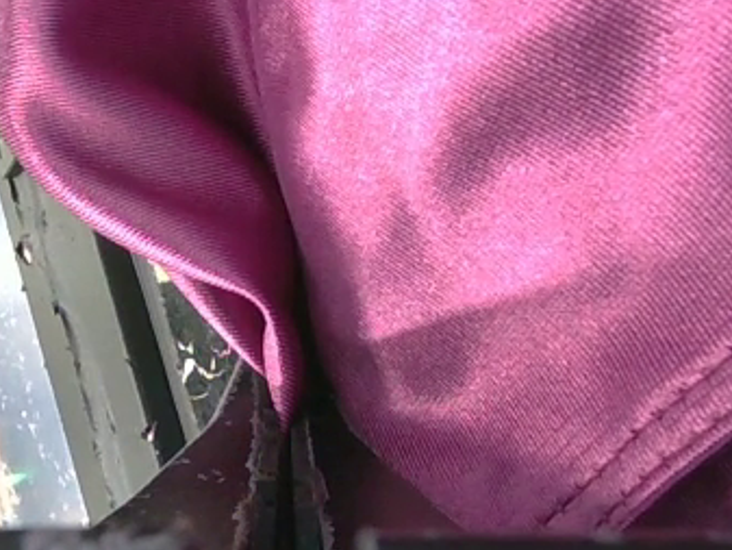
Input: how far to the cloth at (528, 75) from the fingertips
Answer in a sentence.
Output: The distance from the fingertips to the cloth at (528, 75) is 7.7cm.
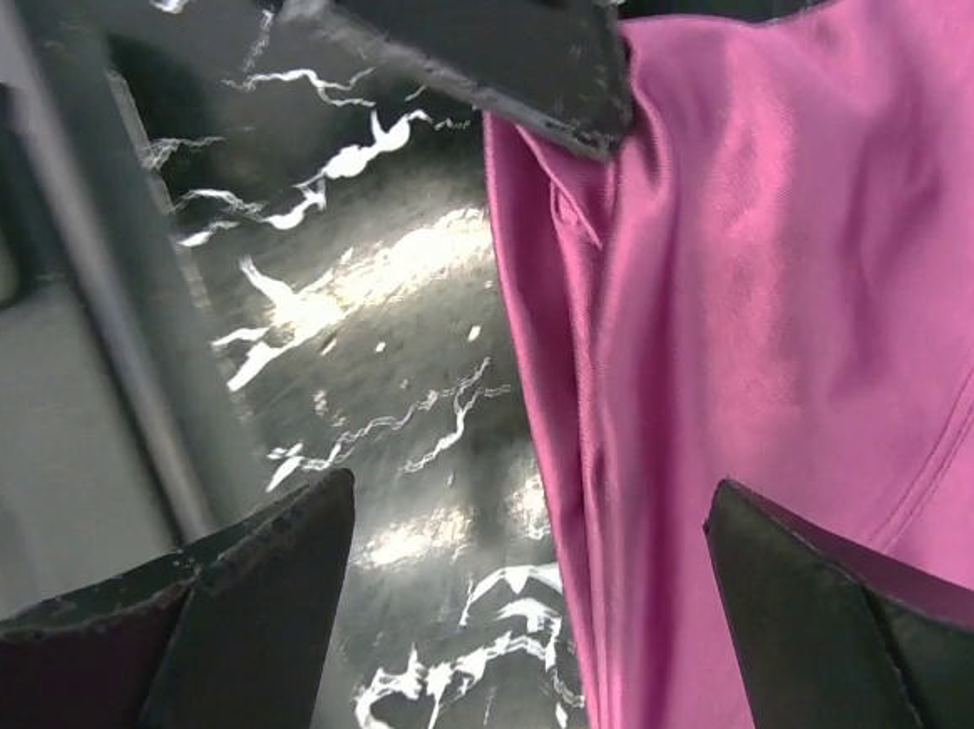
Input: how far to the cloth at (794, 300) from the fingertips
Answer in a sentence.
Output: The distance from the fingertips to the cloth is 8.8cm.
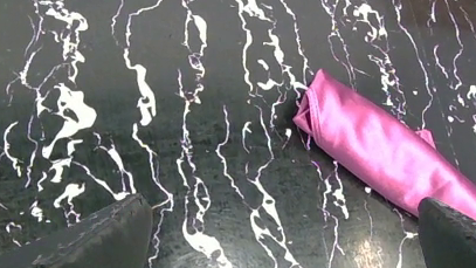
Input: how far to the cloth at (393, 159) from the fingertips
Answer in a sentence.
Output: The distance from the fingertips to the cloth at (393, 159) is 26.5cm.
